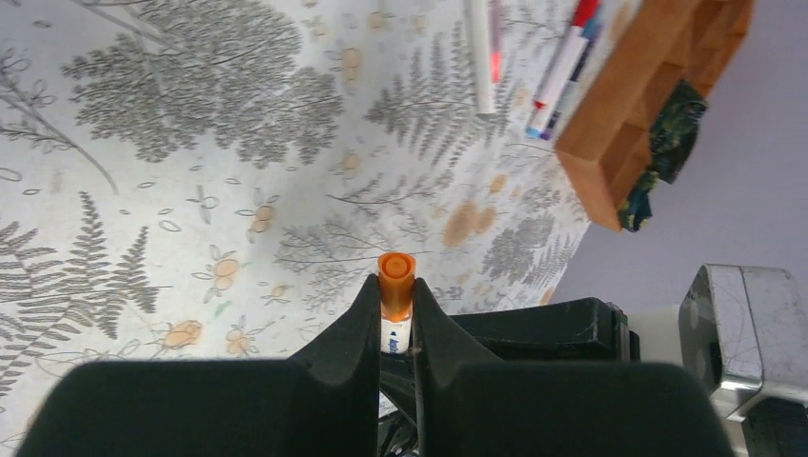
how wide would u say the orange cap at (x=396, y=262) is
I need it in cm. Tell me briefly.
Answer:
To fit around the orange cap at (x=396, y=262), the fingers should spread 1.1 centimeters.
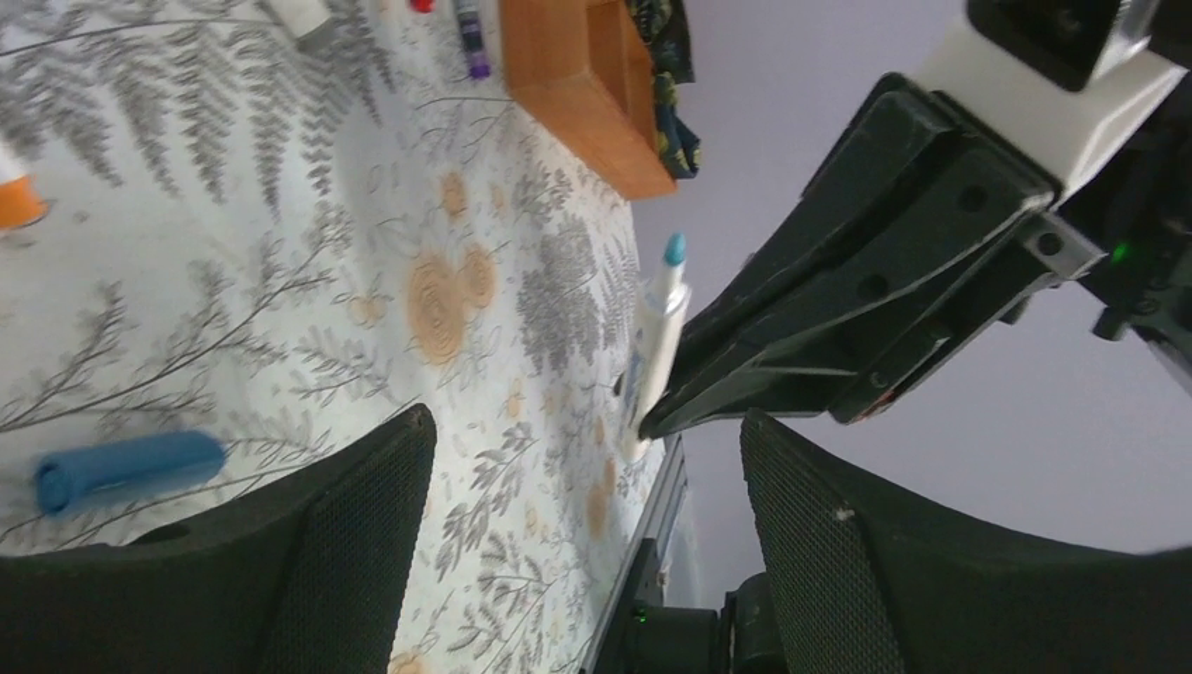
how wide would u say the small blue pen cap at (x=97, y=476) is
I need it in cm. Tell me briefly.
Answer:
To fit around the small blue pen cap at (x=97, y=476), the fingers should spread 1.2 centimeters.
